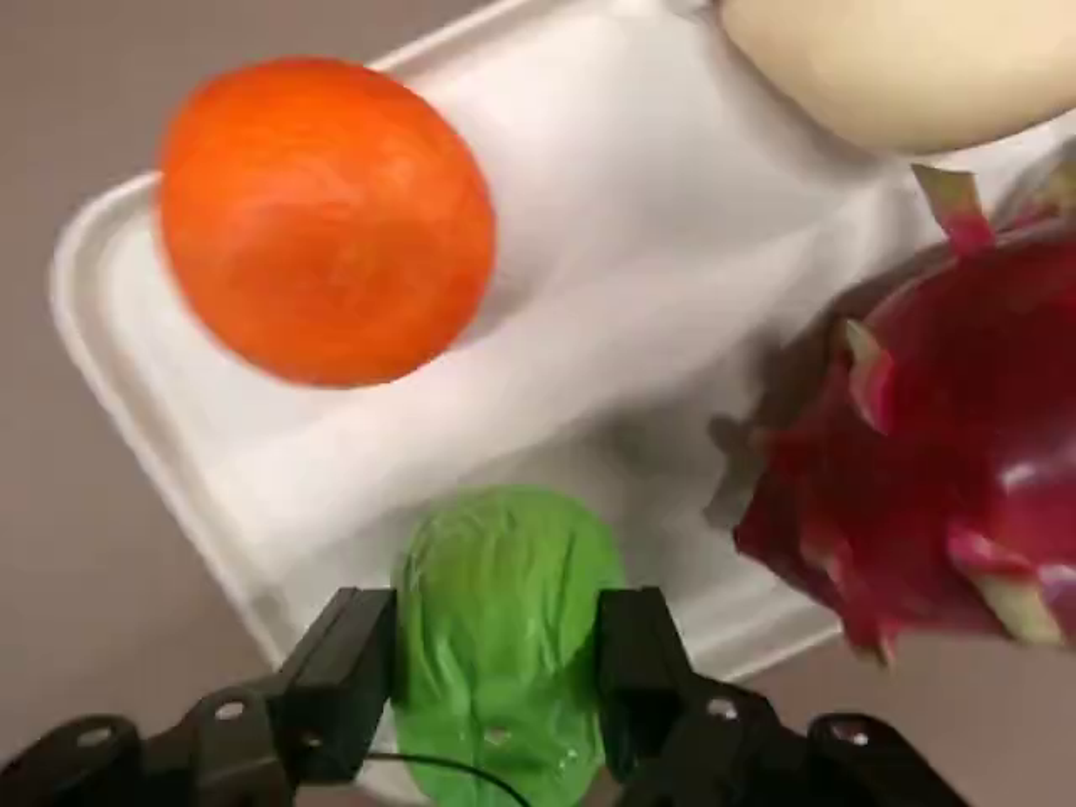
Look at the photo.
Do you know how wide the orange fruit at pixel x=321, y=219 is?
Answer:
I'd say 6.6 centimeters.
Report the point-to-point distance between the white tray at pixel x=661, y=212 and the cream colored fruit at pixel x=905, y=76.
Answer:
It comes to 6.9 centimeters.
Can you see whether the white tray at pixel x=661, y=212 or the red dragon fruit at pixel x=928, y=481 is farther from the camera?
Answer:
That would be the white tray.
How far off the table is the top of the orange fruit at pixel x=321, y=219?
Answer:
It reaches 7.0 centimeters.
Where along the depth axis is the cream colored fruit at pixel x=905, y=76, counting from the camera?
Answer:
Maybe 14.3 centimeters.
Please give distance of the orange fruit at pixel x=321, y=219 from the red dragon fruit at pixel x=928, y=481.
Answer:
13.6 centimeters or so.
